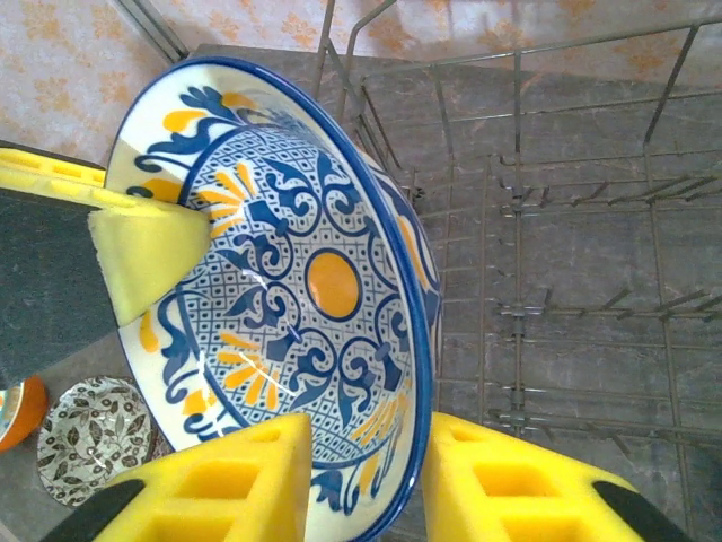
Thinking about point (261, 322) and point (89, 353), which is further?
point (89, 353)

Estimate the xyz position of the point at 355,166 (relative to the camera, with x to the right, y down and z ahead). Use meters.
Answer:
(-0.002, -0.018, 0.079)

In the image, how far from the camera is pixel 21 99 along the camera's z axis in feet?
1.98

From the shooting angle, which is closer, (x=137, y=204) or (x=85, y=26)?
(x=137, y=204)

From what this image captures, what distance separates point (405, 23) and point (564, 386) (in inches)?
17.21

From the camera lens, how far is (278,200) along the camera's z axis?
143 mm

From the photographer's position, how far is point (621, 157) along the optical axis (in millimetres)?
432

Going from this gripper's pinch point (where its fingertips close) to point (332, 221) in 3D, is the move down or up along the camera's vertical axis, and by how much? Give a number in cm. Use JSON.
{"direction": "up", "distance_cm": 4.9}

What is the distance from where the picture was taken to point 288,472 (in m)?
0.07

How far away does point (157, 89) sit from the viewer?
10.8cm

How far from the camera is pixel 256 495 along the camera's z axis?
60 mm

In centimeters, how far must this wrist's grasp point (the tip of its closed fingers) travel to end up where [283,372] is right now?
6.9

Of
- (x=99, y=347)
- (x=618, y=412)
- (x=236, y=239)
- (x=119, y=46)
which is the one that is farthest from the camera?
(x=119, y=46)

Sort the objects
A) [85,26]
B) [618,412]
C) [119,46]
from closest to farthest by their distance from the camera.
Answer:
[618,412] < [85,26] < [119,46]

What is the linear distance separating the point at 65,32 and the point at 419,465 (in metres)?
0.79

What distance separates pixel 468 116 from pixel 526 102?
0.06 m

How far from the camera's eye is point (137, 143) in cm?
12.3

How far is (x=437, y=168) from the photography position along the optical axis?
49.5 cm

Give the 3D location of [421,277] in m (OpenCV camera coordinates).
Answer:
(0.010, 0.002, 0.081)

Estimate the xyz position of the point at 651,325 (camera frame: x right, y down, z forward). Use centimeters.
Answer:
(24.2, 4.9, 37.0)

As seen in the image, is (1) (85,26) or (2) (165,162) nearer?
(2) (165,162)

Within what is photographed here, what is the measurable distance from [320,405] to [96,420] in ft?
1.35

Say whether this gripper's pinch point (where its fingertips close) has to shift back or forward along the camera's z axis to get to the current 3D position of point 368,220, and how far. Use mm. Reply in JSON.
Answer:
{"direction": "forward", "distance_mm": 34}

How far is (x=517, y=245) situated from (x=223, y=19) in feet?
1.80

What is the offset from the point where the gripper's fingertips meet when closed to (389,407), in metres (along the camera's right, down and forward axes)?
(0.006, 0.004, 0.031)

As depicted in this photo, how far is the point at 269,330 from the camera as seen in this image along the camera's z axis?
0.16 meters

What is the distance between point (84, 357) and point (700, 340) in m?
0.66
